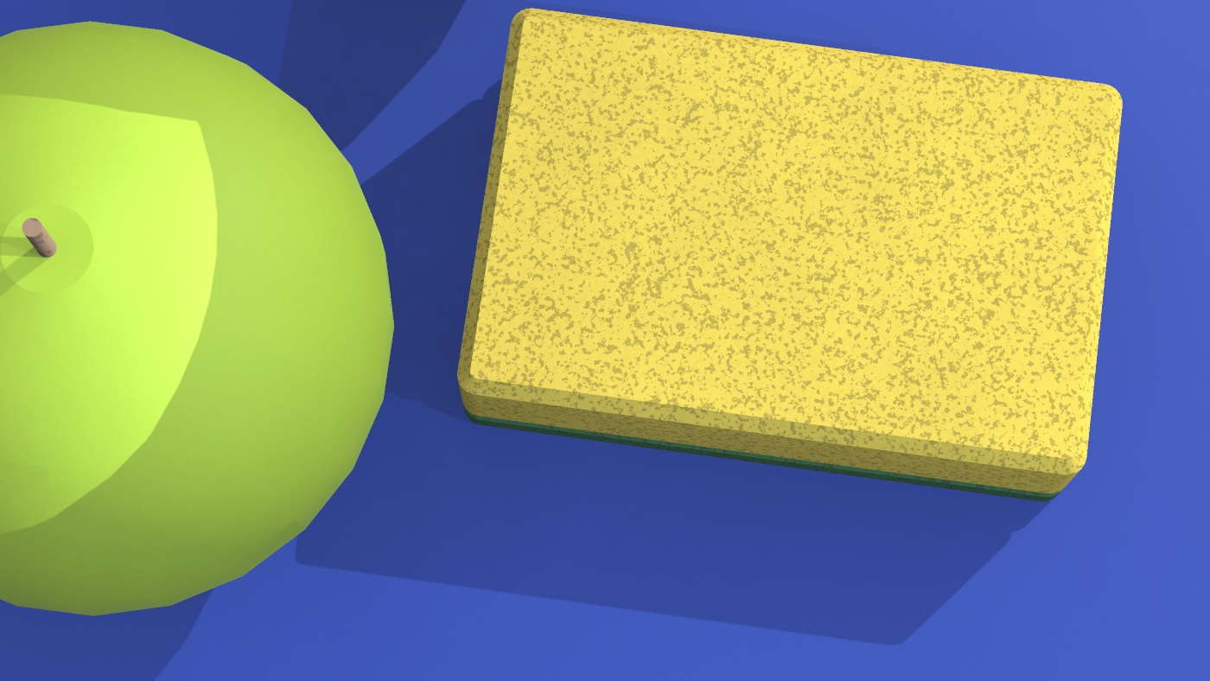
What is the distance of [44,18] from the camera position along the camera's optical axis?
457 mm

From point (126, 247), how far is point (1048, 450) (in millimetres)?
138

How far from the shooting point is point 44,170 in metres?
0.372

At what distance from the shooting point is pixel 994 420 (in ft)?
1.367

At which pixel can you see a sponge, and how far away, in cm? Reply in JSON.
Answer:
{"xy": [792, 255], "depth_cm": 42.2}

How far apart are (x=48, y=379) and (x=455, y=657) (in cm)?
9.4

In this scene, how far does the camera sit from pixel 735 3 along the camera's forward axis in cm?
45.8

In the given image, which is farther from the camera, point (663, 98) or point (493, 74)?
point (493, 74)

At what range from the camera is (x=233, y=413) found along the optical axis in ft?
1.230

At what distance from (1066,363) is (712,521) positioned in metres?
0.060

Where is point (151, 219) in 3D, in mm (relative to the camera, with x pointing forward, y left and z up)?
(371, 59, 16)

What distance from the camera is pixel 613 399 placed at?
417 mm

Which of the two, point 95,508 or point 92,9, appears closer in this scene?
point 95,508

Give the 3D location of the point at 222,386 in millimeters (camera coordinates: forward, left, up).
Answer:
(373, 50, -6)

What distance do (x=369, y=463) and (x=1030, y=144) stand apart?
112 millimetres

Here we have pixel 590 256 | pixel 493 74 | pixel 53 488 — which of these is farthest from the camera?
pixel 493 74

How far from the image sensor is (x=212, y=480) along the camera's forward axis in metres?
0.377

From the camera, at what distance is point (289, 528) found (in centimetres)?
39.7
